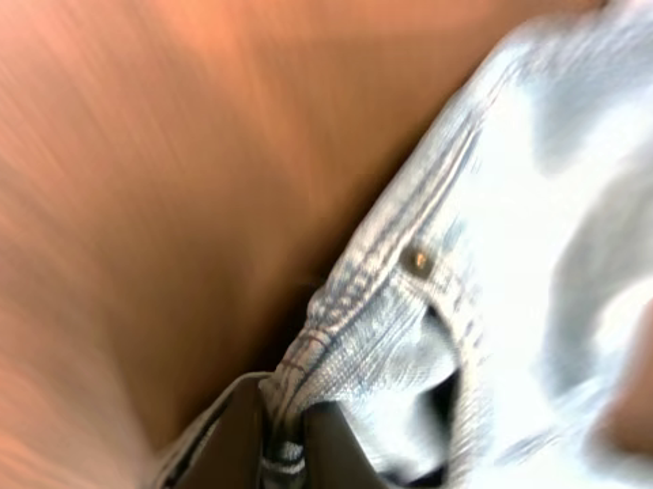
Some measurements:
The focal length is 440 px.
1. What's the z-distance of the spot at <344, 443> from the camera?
6.8 cm
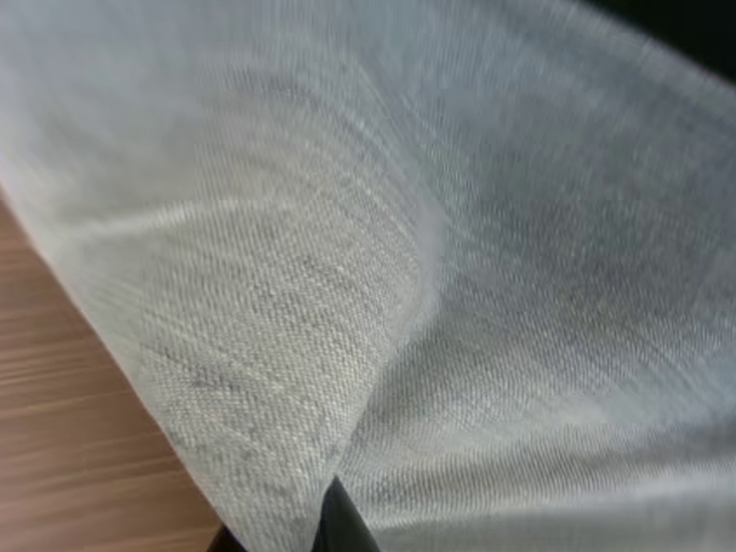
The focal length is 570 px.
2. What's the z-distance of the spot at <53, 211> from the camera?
15.9 cm
